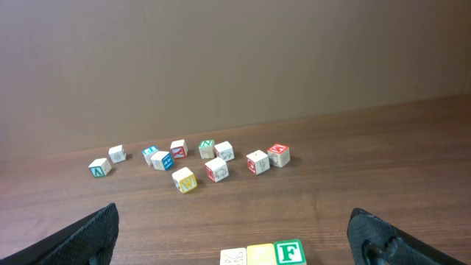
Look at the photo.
(1) I need the offset from my fingertips to the green-edged cube at (288, 249) along my own left/right, up/down and forward/back axes.
Solution: Right 59 mm, down 148 mm and forward 107 mm
(2) Which side of the fingers is the yellow cube at (260, 252) on, and how far over?
Solution: Right 29 mm
(3) Along the gripper's pointing direction, how far is the fingertip plane from the yellow cube at (260, 252)?
Solution: 107 mm
(4) Figure out if the end effector must move up or down in its own image frame to point at the yellow cube at (260, 252).
Solution: Down
(5) Advance the TCP 600 mm along its approach direction: would it remain short of the pale whitish wooden letter cube at (257, 158)? Reply YES or NO.
Solution: NO
(6) Do I correct left or right to get aligned with the pale whitish wooden letter cube at (257, 158)?
Solution: Right
